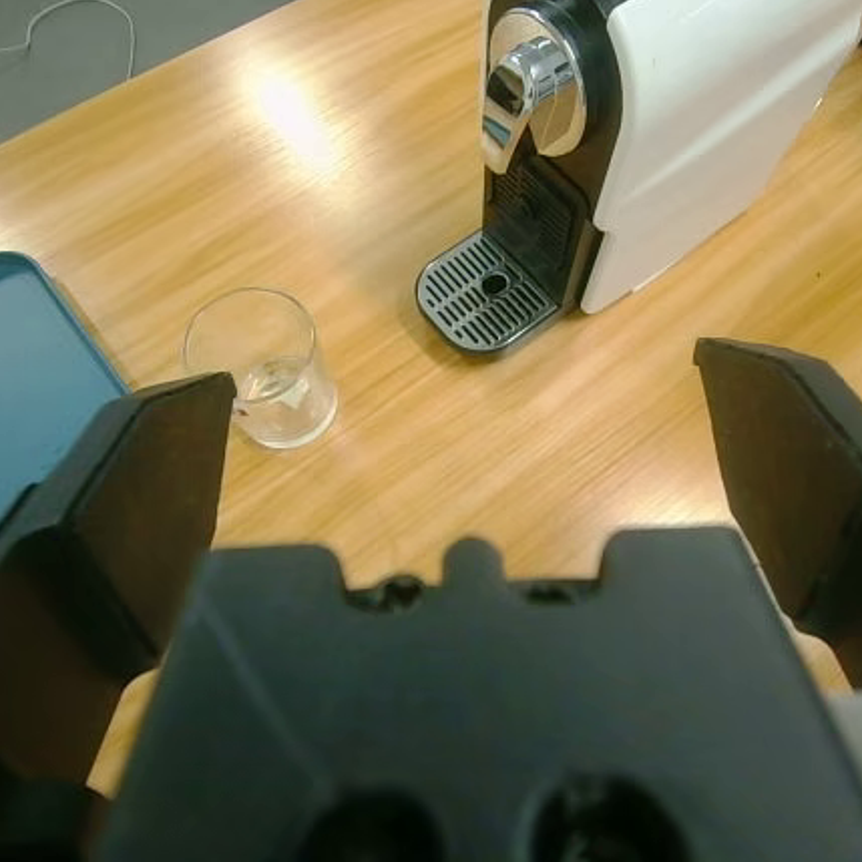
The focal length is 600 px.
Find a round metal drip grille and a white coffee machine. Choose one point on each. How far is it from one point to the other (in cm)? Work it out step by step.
Round metal drip grille: pixel (475, 294), depth ≈ 40.6 cm
White coffee machine: pixel (672, 37), depth ≈ 24.7 cm
Gap across the image ≈ 10.6 cm
Depth gap = 40.6 − 24.7 = 15.9 cm
Total distance = √(gap across the image² + depth gap²) = √(10.6² + 15.9²) = 19.1 cm
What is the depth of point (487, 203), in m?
0.388
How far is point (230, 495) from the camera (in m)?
0.376
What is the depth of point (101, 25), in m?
1.585
